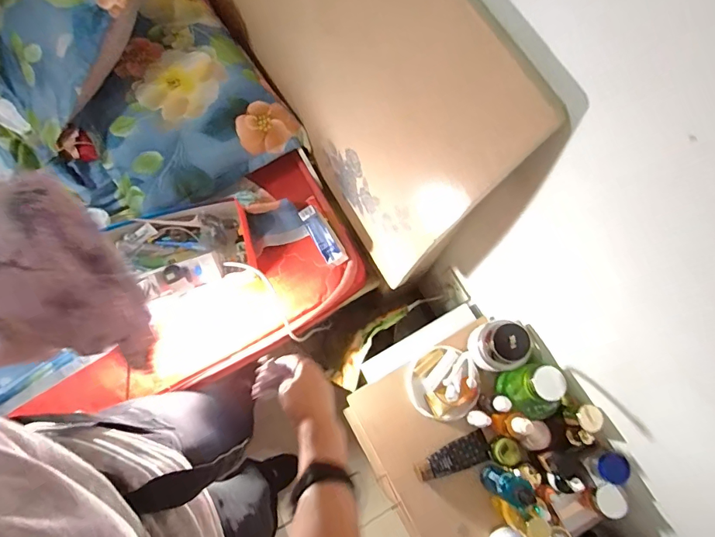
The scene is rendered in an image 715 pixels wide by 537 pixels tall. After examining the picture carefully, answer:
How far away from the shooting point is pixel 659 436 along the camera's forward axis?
2.262ft

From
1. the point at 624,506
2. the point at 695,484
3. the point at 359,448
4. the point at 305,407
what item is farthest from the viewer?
the point at 359,448

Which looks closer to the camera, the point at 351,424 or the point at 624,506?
the point at 624,506

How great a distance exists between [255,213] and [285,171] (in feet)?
0.383

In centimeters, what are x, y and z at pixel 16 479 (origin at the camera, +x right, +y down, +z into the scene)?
(-16.9, 10.5, 21.6)

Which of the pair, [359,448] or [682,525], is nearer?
[682,525]

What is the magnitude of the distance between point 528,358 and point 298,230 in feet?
1.763

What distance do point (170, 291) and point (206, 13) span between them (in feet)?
2.188

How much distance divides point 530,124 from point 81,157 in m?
0.973

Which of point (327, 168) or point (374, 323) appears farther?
point (374, 323)

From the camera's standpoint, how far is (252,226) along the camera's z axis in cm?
94.8

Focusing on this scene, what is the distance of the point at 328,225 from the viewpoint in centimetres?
93.6

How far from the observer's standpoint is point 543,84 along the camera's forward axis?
1.608 ft

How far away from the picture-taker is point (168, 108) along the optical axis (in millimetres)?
909

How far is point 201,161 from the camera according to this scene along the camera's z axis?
0.894 m

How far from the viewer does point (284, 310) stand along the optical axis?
90.0cm

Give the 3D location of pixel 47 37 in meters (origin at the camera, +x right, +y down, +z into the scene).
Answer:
(-0.602, -0.448, 0.844)

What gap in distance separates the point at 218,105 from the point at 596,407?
0.932m

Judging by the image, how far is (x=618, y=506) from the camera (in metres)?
0.771

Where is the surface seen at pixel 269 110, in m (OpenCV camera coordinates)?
(-0.187, -0.335, 0.921)

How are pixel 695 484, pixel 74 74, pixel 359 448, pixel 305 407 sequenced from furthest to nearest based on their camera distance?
pixel 359 448, pixel 74 74, pixel 695 484, pixel 305 407

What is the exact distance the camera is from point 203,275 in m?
0.826

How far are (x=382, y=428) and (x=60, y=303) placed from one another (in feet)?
3.000
